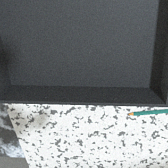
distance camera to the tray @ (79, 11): 328 millimeters.
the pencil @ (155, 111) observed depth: 397 millimeters.
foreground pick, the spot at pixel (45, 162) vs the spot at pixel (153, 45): The spot at pixel (153, 45).
